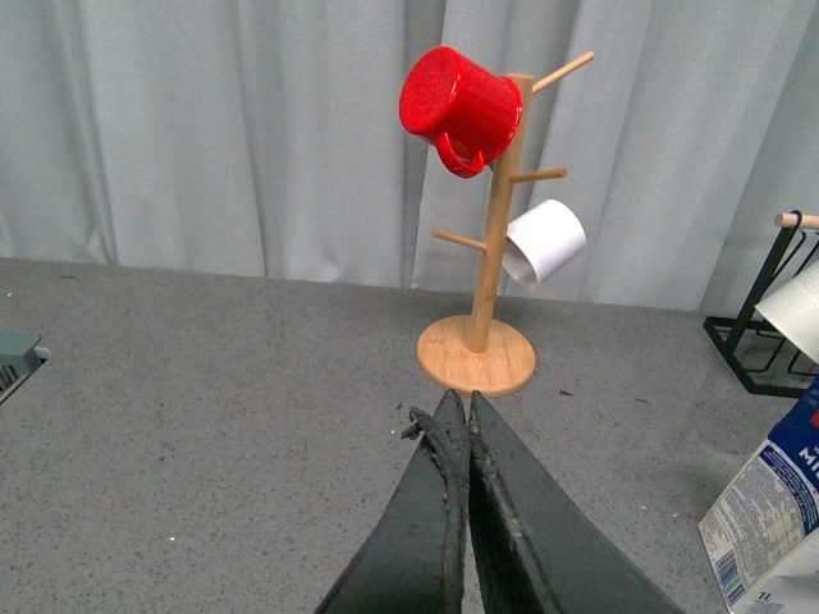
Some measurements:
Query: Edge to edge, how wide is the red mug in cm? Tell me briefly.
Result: The estimated width of the red mug is 9.4 centimetres.
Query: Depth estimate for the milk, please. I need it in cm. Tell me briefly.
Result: The milk sits 33.9 centimetres from the camera.
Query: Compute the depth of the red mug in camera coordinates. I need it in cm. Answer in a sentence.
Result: The range from the camera to the red mug is 36.1 centimetres.
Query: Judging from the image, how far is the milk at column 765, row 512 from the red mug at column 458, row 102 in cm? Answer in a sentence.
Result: The estimated distance from the red mug to the milk is 34.9 centimetres.
